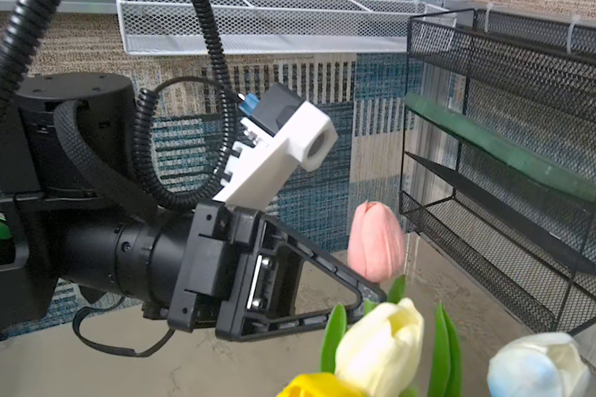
Applying a synthetic depth-of-field filter focused right near the lens, which would lose more detail, the small pink tulip seen at <378, 238> or the white tulip seen at <378, 354>?
The small pink tulip.
If the robot collected items in top-down order as shown in the photo, which of the white tulip seen at <378, 354> or the small pink tulip seen at <378, 238> would be collected later?
The white tulip.
